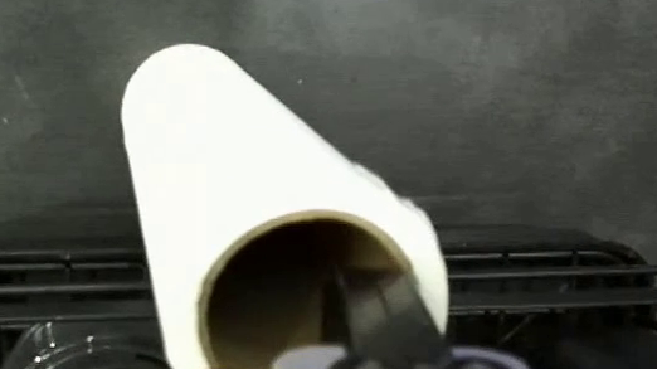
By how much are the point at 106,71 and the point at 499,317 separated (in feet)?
0.607

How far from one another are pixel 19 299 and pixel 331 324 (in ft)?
0.602

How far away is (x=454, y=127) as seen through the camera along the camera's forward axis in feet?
1.276

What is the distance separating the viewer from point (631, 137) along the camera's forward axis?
41.0 cm

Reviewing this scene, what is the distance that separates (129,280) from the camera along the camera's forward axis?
1.055 ft

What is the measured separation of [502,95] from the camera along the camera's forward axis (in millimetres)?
390

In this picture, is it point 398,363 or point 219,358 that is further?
point 219,358

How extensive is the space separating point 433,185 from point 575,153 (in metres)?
0.062

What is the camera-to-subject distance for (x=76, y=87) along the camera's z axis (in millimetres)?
348

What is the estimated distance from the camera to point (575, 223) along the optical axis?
0.415 metres

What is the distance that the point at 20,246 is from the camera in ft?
1.181

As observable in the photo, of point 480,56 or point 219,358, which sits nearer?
point 219,358

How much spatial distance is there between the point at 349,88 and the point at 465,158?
59mm

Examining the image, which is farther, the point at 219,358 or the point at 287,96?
the point at 287,96

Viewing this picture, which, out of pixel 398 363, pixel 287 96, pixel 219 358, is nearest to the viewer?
pixel 398 363

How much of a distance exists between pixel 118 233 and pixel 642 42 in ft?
0.743

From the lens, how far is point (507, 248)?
0.356 meters

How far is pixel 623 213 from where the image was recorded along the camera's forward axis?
0.419 meters

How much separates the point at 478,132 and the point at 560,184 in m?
0.045

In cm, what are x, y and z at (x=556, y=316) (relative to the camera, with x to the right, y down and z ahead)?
(8.8, 5.2, 37.3)

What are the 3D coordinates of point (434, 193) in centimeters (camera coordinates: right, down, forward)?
(4.3, 0.4, 39.5)

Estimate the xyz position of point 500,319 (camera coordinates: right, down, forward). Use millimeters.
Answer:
(68, 55, 381)

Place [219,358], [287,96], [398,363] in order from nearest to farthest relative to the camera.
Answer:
[398,363] → [219,358] → [287,96]
